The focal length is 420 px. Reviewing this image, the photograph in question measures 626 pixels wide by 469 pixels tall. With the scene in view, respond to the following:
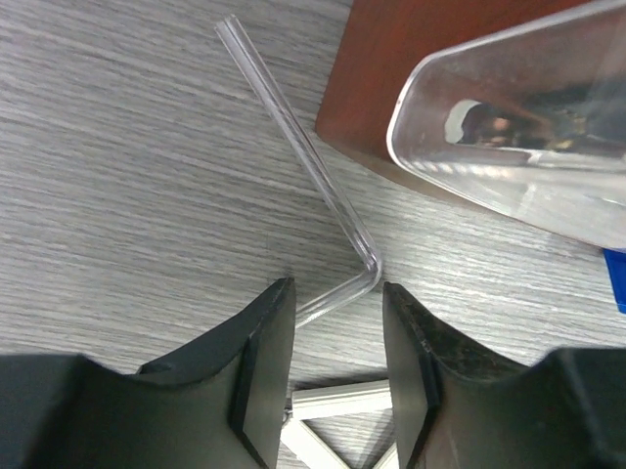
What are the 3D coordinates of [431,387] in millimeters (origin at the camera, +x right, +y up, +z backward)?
(19, -25, -67)

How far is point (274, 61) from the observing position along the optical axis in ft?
0.416

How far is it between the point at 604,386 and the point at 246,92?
120 millimetres

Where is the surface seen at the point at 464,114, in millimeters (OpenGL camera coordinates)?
(24, 19, -64)

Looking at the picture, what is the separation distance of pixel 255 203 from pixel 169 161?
0.097ft

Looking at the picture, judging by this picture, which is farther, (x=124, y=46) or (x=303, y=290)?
(x=303, y=290)

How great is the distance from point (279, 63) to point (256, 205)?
0.147 feet

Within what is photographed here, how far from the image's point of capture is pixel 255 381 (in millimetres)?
84

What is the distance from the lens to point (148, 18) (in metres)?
0.122

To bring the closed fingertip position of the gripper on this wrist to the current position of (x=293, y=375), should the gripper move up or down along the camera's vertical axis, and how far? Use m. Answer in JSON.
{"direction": "down", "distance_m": 0.037}

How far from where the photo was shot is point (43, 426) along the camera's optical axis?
1.27 inches

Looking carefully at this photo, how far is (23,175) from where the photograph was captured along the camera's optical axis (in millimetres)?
135

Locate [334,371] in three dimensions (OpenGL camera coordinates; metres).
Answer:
(0.009, -0.054, -0.166)

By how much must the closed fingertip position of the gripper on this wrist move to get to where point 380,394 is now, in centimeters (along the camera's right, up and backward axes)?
(1.8, -4.3, -1.2)

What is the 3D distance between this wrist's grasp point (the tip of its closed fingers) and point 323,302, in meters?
0.009

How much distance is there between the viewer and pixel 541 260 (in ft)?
0.504

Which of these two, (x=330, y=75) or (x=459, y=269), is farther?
(x=459, y=269)

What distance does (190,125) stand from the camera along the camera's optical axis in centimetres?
13.2

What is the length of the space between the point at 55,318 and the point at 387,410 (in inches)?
5.12

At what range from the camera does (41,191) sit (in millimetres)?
137

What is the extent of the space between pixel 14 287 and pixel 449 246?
0.150 metres

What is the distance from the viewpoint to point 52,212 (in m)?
0.139

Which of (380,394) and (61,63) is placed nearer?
(61,63)

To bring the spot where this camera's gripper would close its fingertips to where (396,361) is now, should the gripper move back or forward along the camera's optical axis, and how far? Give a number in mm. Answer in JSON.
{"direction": "back", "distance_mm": 45}

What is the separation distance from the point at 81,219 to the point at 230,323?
72mm
